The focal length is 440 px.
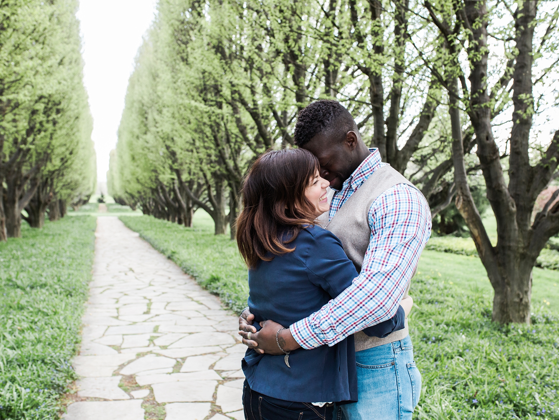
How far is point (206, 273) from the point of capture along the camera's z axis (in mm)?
9078

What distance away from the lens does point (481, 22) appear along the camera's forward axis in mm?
4633

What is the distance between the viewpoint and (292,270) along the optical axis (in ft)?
4.66

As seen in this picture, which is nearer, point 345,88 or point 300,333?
point 300,333

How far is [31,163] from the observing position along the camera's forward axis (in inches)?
660

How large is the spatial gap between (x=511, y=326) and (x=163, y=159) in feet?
62.6

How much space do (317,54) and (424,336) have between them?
15.5ft

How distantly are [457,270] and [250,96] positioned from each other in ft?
25.7

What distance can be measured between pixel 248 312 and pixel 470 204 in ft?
15.6

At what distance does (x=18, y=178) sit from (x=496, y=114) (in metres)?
16.1

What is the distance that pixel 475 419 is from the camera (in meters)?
3.10

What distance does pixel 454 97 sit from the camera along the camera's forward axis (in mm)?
5020

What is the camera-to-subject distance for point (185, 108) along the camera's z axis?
14.9 meters

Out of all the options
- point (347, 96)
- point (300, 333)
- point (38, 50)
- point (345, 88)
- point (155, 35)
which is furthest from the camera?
point (155, 35)

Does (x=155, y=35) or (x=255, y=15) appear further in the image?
(x=155, y=35)

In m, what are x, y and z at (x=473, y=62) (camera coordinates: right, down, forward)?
(2.20, -1.66, 4.94)

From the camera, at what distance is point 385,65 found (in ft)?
15.9

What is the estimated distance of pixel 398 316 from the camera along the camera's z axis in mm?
1411

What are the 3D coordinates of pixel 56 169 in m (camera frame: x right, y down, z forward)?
(-10.31, -1.87, 20.18)

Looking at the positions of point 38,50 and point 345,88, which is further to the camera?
point 38,50

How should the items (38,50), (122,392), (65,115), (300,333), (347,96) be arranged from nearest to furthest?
(300,333) → (122,392) → (347,96) → (38,50) → (65,115)

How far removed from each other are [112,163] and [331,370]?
247 ft

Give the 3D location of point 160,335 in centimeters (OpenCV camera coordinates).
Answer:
(-155, 162, 566)
